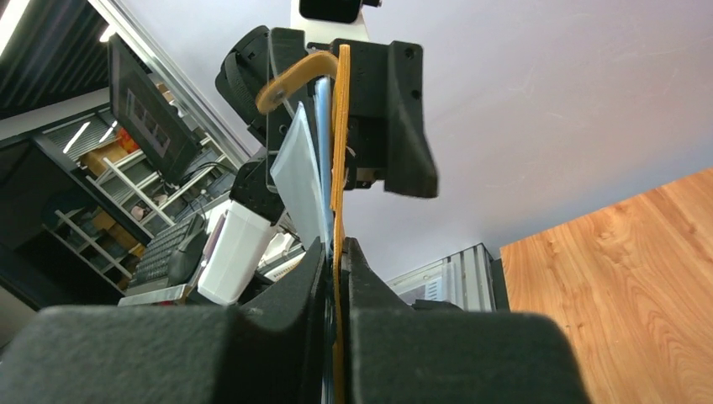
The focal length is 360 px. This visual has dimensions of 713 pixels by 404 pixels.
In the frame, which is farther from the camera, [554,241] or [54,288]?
[54,288]

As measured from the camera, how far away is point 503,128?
60.8cm

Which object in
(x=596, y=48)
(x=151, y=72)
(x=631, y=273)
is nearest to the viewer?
(x=631, y=273)

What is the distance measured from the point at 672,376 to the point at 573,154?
1.149ft

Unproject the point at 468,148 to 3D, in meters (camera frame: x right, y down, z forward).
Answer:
(0.205, -0.091, 0.639)

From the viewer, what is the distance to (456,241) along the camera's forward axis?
0.744 meters

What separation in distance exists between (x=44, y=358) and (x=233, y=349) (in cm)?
1.6

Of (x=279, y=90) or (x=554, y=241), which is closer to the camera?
(x=279, y=90)

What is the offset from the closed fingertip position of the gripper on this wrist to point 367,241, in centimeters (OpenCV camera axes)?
(3.6, 7.1, 64.3)

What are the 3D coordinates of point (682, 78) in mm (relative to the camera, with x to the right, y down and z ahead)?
(475, -175, 517)

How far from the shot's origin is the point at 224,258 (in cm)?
42.2

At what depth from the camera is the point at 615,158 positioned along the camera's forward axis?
0.591 m

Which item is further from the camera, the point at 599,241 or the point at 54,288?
the point at 54,288

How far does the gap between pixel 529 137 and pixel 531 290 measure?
25.2cm

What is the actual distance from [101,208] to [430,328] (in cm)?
473.2

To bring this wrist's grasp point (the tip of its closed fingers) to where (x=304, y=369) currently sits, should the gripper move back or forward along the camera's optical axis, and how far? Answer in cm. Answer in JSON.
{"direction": "back", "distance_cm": 8.8}

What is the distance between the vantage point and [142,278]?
73.0 cm

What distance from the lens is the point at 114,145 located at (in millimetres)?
3921

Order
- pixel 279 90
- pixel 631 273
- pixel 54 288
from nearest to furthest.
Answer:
pixel 279 90, pixel 631 273, pixel 54 288

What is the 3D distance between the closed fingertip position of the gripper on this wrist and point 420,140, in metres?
0.083

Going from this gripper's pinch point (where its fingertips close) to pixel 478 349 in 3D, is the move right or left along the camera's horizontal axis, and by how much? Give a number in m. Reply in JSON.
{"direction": "right", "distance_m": 0.017}

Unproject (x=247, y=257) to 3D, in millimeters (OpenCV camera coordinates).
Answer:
(-121, 66, 414)

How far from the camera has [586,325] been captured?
0.467m

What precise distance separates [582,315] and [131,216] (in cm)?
435.9

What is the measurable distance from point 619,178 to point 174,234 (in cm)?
81.6

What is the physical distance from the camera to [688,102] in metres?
0.530

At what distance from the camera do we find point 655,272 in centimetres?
46.4
